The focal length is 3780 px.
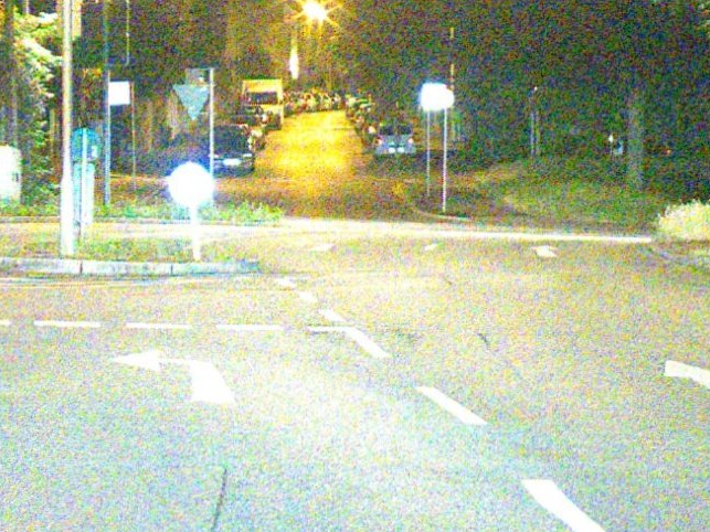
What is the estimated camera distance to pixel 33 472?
16951 mm

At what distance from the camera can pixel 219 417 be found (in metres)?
20.2

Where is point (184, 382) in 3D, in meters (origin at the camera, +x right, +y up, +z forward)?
(-1.02, -0.70, 22.84)

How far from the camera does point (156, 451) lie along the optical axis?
18.0m

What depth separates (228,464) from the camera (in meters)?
17.4

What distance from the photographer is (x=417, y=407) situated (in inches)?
835

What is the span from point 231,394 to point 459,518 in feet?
21.7

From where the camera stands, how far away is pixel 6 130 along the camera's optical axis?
2926 inches

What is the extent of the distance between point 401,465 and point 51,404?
12.5 feet

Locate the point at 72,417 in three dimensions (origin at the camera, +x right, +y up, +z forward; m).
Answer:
(-1.50, -0.80, 20.12)

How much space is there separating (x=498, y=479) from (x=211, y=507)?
2.05 m

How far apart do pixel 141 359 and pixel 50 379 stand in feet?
7.18

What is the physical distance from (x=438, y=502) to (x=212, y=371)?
780 cm

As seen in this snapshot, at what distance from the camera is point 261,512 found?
50.8ft

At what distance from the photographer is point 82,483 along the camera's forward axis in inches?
650

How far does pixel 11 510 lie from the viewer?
15378 millimetres

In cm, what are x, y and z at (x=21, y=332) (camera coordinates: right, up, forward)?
(-241, -48, 2732)
